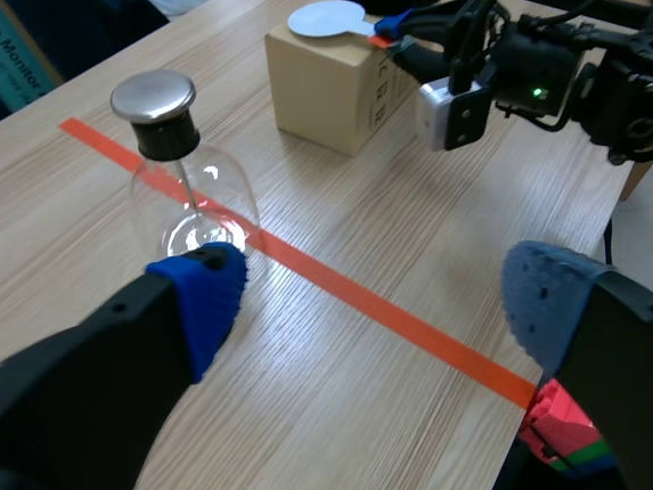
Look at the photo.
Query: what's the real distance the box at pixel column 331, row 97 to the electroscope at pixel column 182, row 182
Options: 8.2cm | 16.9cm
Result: 16.9cm
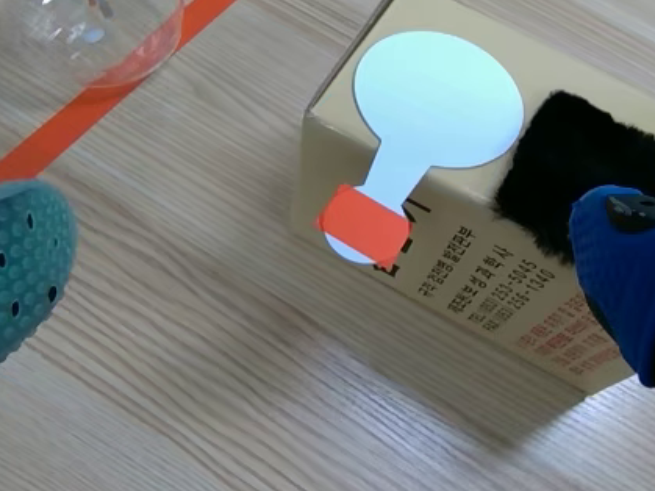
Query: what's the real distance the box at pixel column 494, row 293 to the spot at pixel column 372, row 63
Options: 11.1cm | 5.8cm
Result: 11.1cm
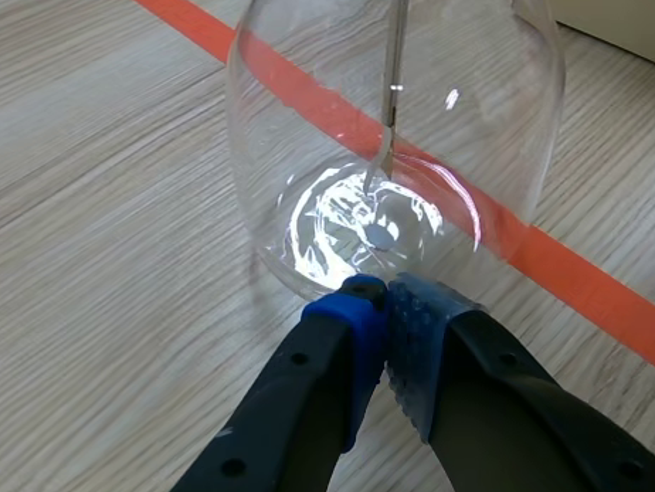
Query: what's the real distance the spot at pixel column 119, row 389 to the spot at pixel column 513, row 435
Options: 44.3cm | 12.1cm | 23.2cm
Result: 12.1cm
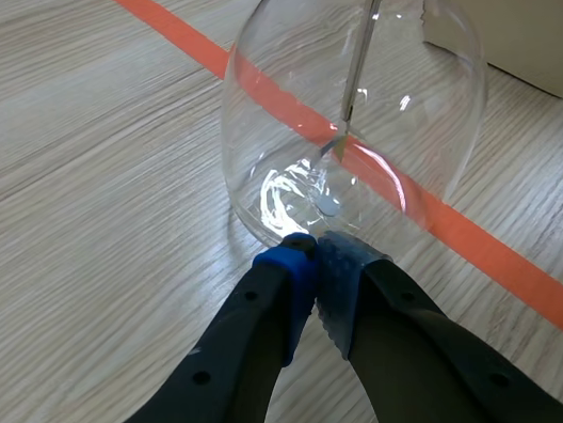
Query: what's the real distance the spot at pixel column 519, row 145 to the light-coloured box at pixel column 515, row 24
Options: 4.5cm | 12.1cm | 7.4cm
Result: 7.4cm
